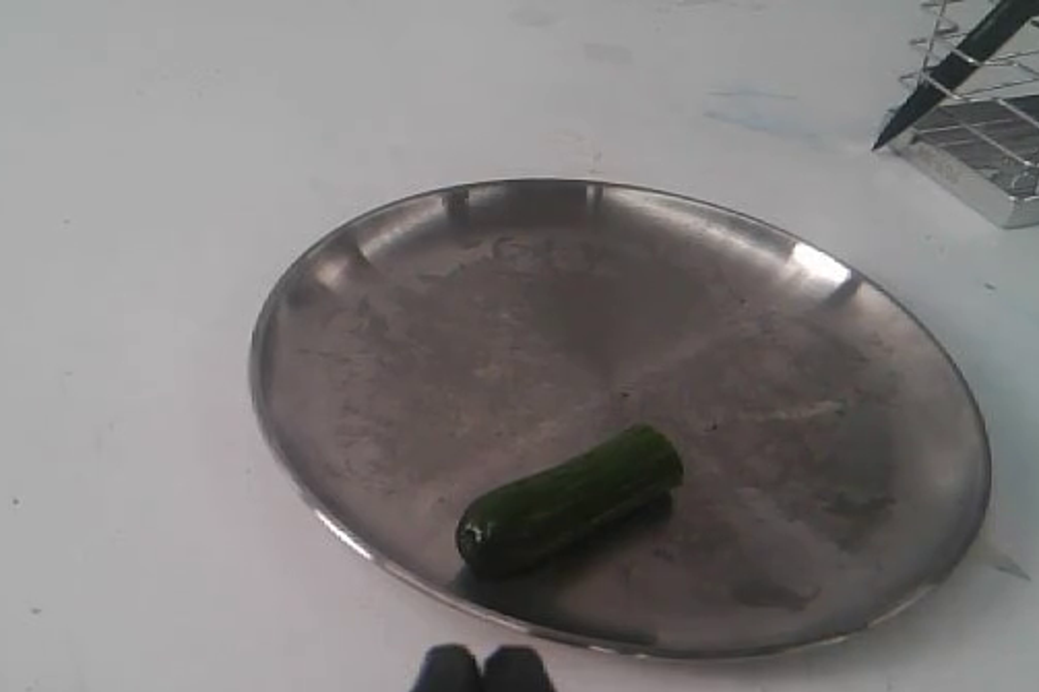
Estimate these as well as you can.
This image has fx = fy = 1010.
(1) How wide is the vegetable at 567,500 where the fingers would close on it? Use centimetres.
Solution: 2.7 cm
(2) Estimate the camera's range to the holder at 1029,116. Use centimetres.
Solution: 59.3 cm
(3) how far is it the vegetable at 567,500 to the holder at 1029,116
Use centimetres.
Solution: 45.5 cm
